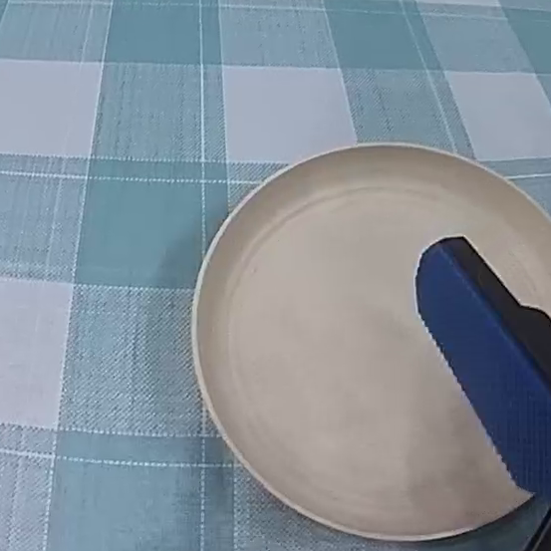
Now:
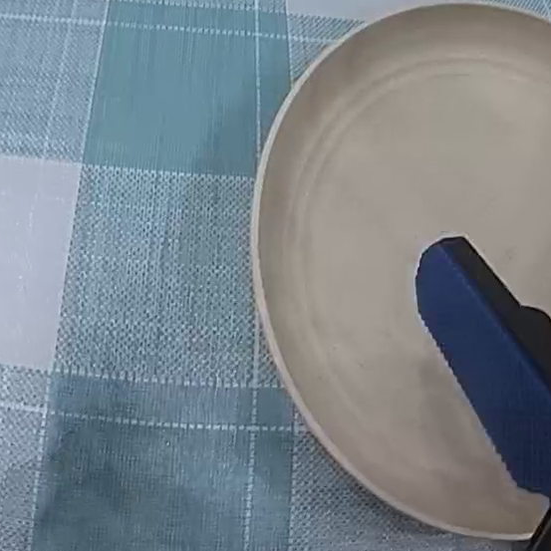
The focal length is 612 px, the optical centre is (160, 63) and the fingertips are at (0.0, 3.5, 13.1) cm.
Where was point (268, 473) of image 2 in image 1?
[216, 497]
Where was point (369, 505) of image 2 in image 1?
[294, 520]
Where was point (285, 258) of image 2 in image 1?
[221, 345]
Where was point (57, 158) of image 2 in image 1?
[55, 280]
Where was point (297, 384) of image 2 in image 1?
[229, 434]
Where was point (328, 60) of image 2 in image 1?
[256, 197]
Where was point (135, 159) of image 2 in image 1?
[112, 279]
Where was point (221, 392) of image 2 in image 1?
[178, 440]
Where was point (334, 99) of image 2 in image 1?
[257, 228]
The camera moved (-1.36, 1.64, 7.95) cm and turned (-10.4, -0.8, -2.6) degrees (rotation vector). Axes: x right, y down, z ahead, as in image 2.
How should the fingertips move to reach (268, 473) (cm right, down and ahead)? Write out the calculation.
In image 1: (216, 497)
Lens distortion: too large to triangulate
Depth by eye ≈ 14.7 cm
Right of the camera ≈ 3.1 cm
Down from the camera ≈ 12.0 cm
From the fingertips = (right, down, depth) - fingertips = (3.1, 12.0, 14.7) - (0.0, 3.5, 13.1) = (3.1, 8.5, 1.6) cm
Between the fingers? no
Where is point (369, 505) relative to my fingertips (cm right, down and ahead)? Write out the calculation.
In image 1: (294, 520)
Lens distortion: too large to triangulate
Depth by eye ≈ 13.9 cm
Right of the camera ≈ 6.2 cm
Down from the camera ≈ 13.2 cm
From the fingertips = (right, down, depth) - fingertips = (6.2, 13.2, 13.9) - (0.0, 3.5, 13.1) = (6.2, 9.7, 0.8) cm
Between the fingers? no
